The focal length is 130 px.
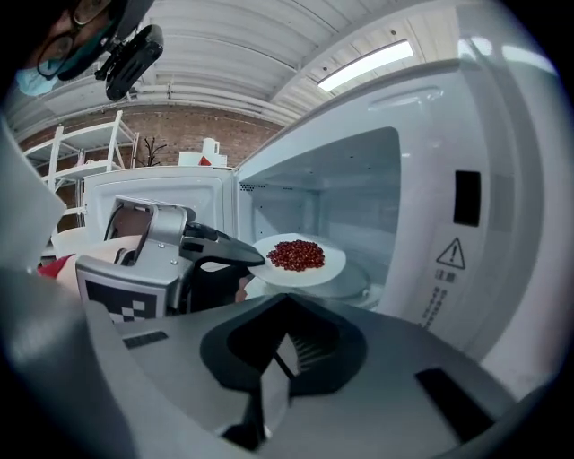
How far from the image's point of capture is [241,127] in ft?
6.224

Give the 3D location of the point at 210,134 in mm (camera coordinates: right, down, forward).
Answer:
(-1152, -1400, 1677)

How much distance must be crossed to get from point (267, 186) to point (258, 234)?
0.383 feet

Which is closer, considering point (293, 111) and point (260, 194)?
point (260, 194)

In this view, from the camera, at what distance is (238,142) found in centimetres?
192.6

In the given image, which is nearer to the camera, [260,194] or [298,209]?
[260,194]

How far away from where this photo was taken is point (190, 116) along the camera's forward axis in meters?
1.446

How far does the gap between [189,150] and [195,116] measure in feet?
1.902

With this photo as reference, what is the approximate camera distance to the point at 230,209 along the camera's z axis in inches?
10.73

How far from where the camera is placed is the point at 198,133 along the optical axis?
1579 millimetres

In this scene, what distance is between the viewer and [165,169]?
18.6cm

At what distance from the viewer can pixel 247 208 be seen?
0.291 metres

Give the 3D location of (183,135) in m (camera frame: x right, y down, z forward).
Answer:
(-1.495, -1.326, 1.470)

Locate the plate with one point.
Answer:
(319,269)

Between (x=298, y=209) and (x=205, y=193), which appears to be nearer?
(x=205, y=193)

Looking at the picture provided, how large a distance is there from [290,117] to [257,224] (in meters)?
2.508

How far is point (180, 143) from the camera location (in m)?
1.479

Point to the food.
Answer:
(296, 254)

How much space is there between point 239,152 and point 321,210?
2.105m
